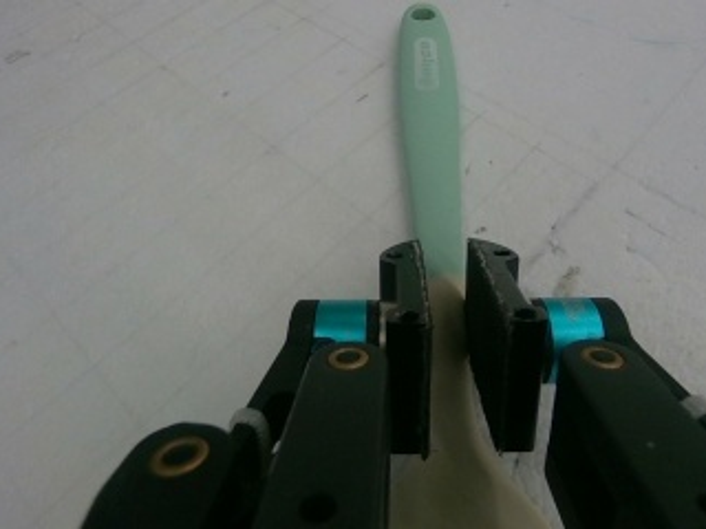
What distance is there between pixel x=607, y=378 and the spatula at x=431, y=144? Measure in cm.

Approximately 9.2 cm.

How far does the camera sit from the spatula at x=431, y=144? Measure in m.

Approximately 0.138 m.

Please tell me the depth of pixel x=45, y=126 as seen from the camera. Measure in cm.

Approximately 16.3 cm.

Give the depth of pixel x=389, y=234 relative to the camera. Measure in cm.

Approximately 12.4 cm.

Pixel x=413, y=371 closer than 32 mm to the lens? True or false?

False.

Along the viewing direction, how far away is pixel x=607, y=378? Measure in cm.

Approximately 6.1 cm.

